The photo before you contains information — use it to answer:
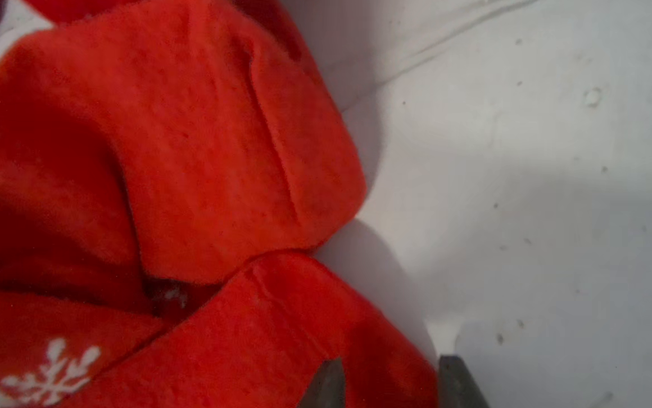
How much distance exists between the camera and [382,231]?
109 mm

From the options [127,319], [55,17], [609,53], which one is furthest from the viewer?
[127,319]

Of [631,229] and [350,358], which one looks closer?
[631,229]

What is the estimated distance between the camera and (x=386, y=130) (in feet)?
0.351

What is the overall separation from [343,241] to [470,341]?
44 mm

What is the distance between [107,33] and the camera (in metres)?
0.094

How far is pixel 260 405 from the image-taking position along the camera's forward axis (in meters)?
0.111

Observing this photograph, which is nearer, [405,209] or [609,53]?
[609,53]

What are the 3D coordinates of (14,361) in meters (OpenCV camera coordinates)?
(-0.074, 0.035, 0.110)

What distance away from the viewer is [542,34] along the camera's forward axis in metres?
0.083

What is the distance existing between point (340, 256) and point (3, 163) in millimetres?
84

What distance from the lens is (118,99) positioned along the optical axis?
0.335ft

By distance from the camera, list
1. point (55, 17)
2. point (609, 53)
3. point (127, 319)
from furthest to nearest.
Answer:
point (127, 319), point (55, 17), point (609, 53)

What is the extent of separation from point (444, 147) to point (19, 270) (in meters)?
0.111

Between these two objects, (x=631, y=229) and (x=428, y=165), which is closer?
(x=631, y=229)

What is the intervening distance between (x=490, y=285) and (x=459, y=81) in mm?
50

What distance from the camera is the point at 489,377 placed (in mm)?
95

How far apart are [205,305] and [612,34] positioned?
0.126 metres

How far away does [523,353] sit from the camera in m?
0.090

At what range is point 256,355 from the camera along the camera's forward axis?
112 mm

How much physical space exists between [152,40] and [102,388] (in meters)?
0.088

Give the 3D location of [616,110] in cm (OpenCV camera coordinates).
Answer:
(6.7, -2.0, 7.6)

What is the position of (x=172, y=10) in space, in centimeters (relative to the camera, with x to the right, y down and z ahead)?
(-3.4, -4.1, 8.9)
